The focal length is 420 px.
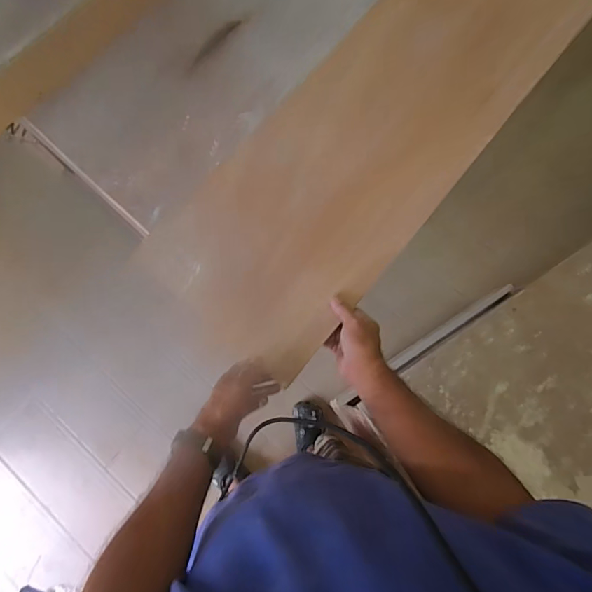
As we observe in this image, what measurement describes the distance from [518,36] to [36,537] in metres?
1.662

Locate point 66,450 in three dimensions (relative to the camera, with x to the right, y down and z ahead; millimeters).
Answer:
(-709, 474, 1252)

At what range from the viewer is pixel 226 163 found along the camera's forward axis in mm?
659

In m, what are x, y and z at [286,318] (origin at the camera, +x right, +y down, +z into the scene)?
(-0.015, 0.031, 0.602)

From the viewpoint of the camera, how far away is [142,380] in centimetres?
134.2

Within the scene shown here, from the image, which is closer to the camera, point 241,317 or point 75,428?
point 241,317

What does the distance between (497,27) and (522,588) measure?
0.782 metres

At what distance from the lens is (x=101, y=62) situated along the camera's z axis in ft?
2.206

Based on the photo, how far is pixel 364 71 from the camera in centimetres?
68.3

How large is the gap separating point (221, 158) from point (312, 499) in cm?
51.6

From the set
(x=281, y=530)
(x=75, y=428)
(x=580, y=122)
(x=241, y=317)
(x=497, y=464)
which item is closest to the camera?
(x=281, y=530)

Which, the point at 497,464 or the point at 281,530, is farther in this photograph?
the point at 497,464

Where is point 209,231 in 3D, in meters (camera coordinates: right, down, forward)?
(-0.131, -0.097, 0.612)

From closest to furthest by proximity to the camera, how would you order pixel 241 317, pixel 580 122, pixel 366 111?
pixel 241 317 < pixel 366 111 < pixel 580 122

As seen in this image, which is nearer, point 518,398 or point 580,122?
point 518,398

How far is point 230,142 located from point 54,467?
1141 mm

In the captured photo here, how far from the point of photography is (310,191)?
0.635 metres

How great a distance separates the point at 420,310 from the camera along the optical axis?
152.1 centimetres

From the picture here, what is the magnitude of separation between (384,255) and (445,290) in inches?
39.67

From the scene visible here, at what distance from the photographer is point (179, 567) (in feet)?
1.326

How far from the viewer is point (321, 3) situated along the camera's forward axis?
721mm

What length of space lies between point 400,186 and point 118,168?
0.460 m

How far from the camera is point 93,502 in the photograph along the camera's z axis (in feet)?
4.025
